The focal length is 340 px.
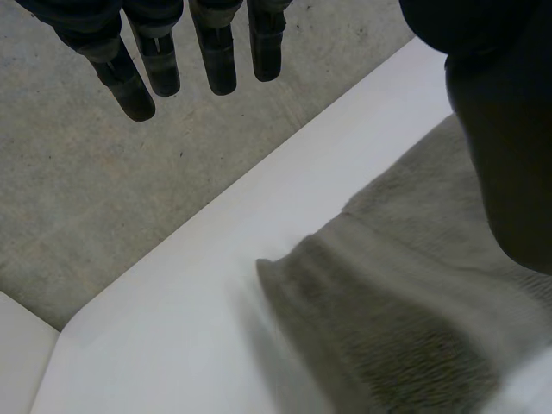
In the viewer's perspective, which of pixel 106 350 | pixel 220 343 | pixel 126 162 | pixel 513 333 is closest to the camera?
pixel 513 333

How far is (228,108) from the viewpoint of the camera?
1.969ft

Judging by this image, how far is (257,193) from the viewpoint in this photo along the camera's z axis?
1.782ft

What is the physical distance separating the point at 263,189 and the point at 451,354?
396 mm

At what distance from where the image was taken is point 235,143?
62.1 cm

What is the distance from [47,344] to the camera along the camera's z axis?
20.46 inches

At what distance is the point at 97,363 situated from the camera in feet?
1.33

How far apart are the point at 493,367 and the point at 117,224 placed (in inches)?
22.24

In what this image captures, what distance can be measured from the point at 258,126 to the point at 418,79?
0.922 ft

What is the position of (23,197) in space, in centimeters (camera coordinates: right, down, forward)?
(-39.1, -2.0, 51.9)

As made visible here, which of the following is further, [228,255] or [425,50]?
[425,50]

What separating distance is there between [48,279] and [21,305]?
0.168ft

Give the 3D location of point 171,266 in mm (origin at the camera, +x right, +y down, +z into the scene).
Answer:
(-159, 86, 508)

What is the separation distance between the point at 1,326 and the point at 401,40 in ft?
2.80

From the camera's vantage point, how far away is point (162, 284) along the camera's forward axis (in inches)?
18.77

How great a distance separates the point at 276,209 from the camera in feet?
1.55

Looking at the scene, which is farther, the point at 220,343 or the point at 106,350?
the point at 106,350

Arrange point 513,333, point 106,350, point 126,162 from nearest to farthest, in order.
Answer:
point 513,333 → point 106,350 → point 126,162

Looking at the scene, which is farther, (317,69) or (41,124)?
(317,69)

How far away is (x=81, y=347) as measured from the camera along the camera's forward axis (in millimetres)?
466

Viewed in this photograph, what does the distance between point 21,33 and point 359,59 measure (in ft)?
1.83

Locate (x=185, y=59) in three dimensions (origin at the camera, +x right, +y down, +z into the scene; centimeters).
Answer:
(-15.0, -24.7, 55.5)

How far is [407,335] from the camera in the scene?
20.6 cm
